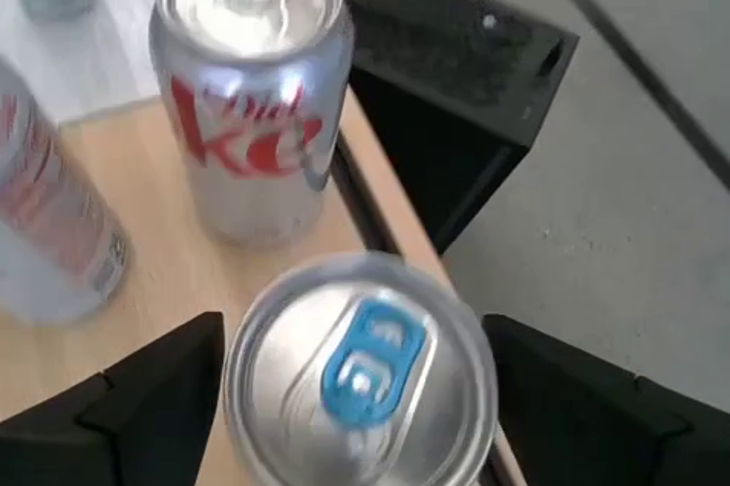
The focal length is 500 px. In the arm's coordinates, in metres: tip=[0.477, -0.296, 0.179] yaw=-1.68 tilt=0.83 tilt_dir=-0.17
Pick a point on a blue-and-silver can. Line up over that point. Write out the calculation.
Blue-and-silver can: at (357, 384)
Going straight down, the gripper lands at: (358, 334)
Gap right in the picture ≈ -0.003 m
Gap up in the picture ≈ -0.014 m
Picture right, in the arm's axes = (cos(yaw), sin(yaw)) = (cos(-1.68), sin(-1.68)) = (-0.109, -0.994)
Picture up, in the arm's axes = (-sin(yaw), cos(yaw)) = (0.994, -0.109)
Move = gap right × picture right + gap up × picture up = -0.003 × (-0.109, -0.994) + (-0.014) × (0.994, -0.109) = (-0.014, 0.005) m
Target = tip + move = (0.477, -0.296) + (-0.014, 0.005) = (0.463, -0.291) m
Length of the move = √((-0.014)² + 0.005²) = 0.015 m
Lined up to begin with (within 0.02 m)? 0.015 < 0.02, so yes
